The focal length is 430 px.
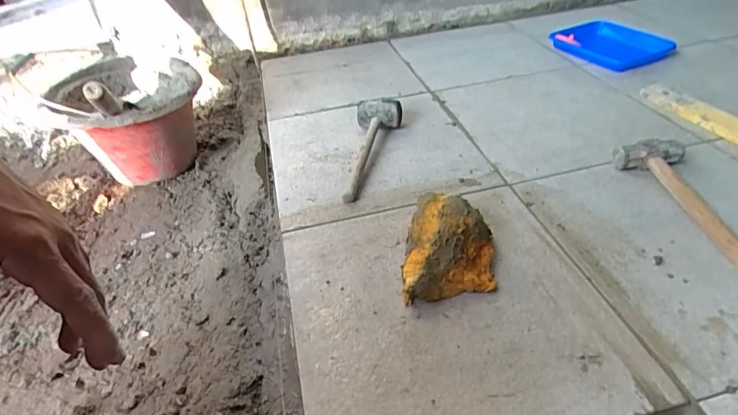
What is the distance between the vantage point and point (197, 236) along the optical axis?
0.804m

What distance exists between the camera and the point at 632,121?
92.4cm

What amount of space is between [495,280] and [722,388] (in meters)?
0.263

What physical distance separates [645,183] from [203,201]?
0.824 meters

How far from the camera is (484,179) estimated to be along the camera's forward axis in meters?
0.782

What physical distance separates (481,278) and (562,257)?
14.2cm

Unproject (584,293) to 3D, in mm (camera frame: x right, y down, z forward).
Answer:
(288, 115, 576)

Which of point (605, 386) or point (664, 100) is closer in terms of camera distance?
point (605, 386)

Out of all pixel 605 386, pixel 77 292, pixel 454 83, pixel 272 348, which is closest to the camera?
pixel 77 292

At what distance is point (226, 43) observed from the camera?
1266 mm

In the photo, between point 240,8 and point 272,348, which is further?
point 240,8

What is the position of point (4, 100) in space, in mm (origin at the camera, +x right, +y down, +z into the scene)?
(-1014, -297, 1202)

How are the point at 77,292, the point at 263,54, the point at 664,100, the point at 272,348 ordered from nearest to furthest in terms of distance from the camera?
the point at 77,292 < the point at 272,348 < the point at 664,100 < the point at 263,54

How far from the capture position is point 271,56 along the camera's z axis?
1325 mm

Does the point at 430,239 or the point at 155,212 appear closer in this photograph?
the point at 430,239

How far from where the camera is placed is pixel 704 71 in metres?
1.036

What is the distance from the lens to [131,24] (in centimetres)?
117.7

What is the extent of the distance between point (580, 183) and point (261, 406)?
24.38 inches

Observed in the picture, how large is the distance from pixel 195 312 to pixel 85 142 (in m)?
0.470

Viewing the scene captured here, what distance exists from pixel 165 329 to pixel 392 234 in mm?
373

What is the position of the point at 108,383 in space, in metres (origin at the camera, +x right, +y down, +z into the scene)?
(-0.362, 0.245, 0.601)

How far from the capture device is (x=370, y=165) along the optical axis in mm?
851

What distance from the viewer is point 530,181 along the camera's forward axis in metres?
0.776
